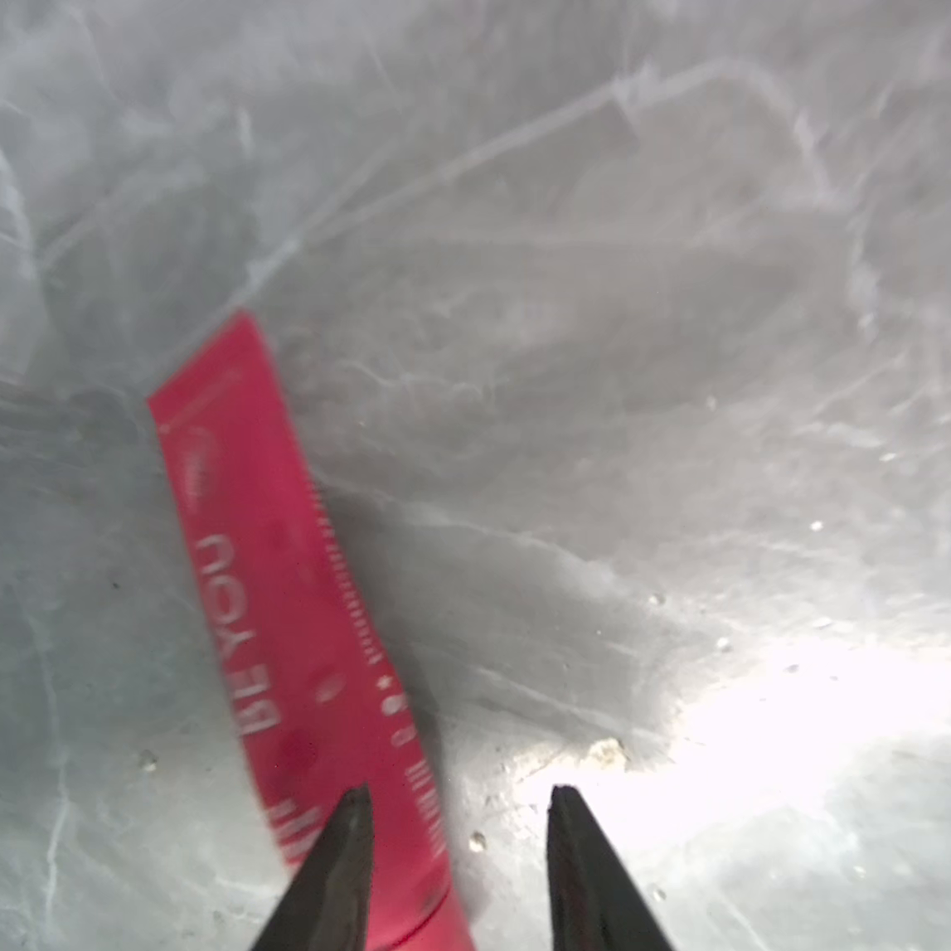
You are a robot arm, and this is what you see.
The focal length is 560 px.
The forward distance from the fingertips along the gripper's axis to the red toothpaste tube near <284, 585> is 3.8 cm.
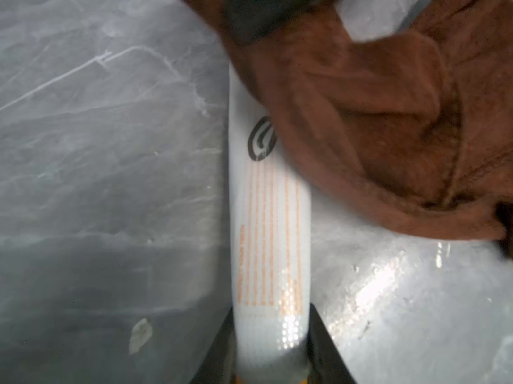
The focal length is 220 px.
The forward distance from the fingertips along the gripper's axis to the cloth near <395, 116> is 4.3 cm.
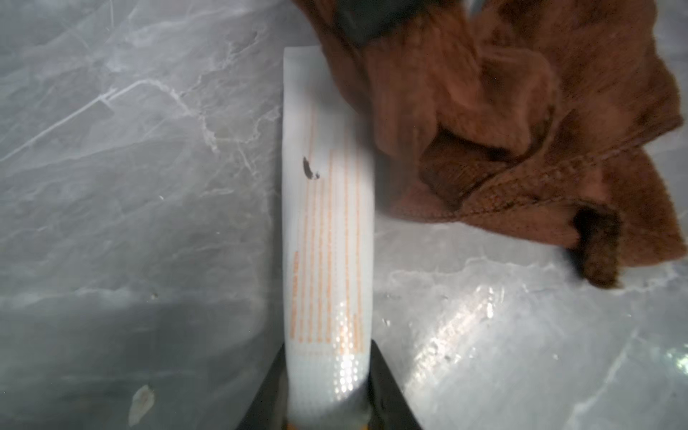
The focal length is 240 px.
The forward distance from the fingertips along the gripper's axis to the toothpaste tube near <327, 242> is 1.2 cm.
